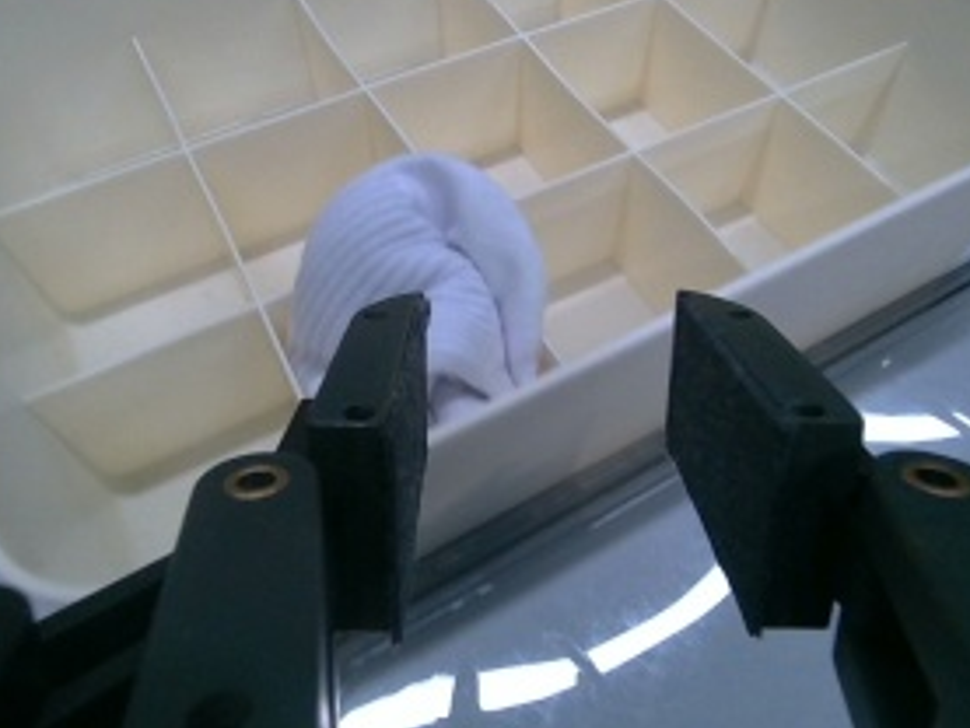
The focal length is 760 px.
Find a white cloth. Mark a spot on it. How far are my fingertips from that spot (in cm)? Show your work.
Where the fingertips would meet: pixel (538, 362), depth ≈ 11.4 cm
White cloth: pixel (425, 229), depth ≈ 18.1 cm
Forward = object depth − fingertip depth = 18.1 − 11.4 = 6.7 cm
Right of the fingertips ≈ -2.1 cm
Down from the fingertips ≈ -2.7 cm
Total distance = √(forward² + right² + down²) = √(6.7² + (-2.1)² + (-2.7)²) = 7.5 cm
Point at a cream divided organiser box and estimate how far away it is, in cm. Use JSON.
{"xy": [758, 103], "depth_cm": 23.3}
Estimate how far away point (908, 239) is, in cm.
19.5
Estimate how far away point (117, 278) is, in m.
0.239
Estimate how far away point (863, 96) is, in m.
0.263
